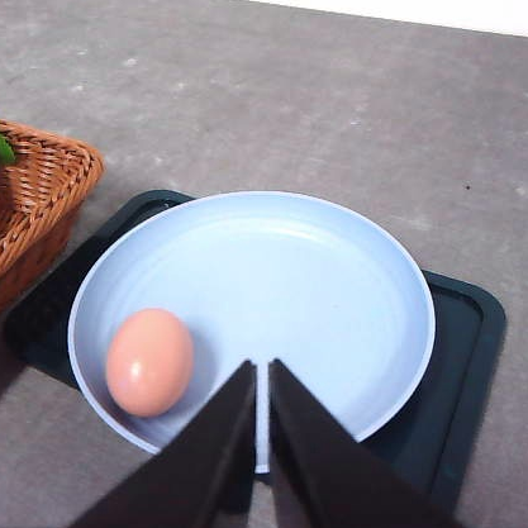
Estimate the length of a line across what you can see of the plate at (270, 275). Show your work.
Actual size ≈ 19.3 cm
Edge pixels: (76, 297), (429, 359)
Apparent size = √((429 - 76)² + (359 - 297)²) = 358 px
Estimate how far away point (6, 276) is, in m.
0.331
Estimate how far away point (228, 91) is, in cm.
55.9
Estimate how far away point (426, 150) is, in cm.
47.6
